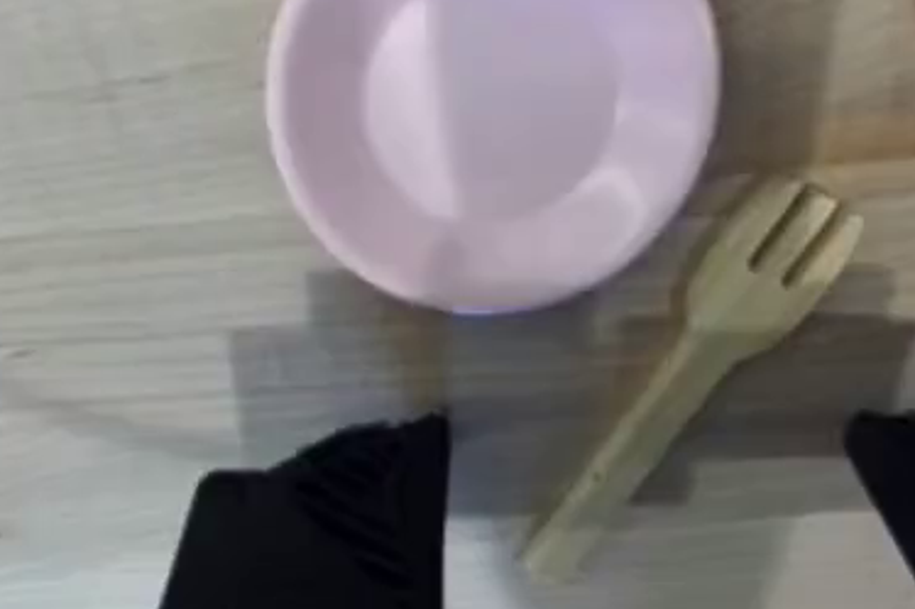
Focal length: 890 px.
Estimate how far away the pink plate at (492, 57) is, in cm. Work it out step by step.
Real size: about 7.9 cm
Edge pixels: (267, 116), (713, 116)
Size in pixels = 713 - 267 = 446 px
Distance = focal length * real size / size in pixels = 890 * 7.9 / 446 = 15.8 cm
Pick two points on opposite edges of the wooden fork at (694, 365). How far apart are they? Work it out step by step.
Real size: about 11.4 cm
Edge pixels: (537, 576), (823, 194)
Size in pixels = sqrt((823 - 537)^2 + (576 - 194)^2) = 477 px
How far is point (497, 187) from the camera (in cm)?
16.9
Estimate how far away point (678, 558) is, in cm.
23.1
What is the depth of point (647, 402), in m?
0.204
